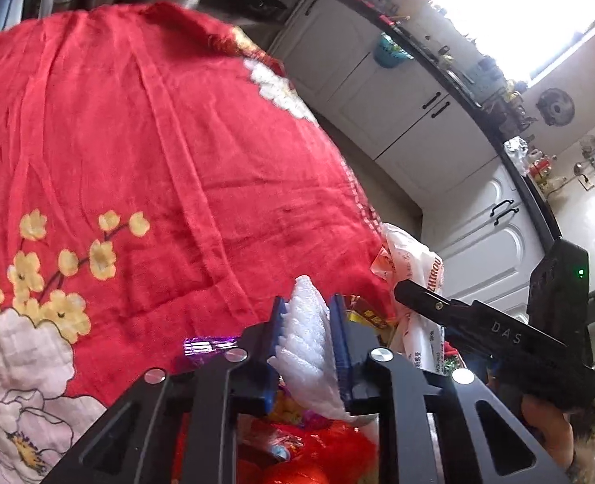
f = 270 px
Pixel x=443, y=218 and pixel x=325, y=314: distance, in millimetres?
Roughly 1339 millimetres in a straight line.

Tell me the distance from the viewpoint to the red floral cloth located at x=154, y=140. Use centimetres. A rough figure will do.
It's roughly 18 centimetres from the lens.

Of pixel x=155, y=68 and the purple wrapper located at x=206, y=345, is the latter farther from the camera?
nope

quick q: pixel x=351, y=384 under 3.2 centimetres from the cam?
nope

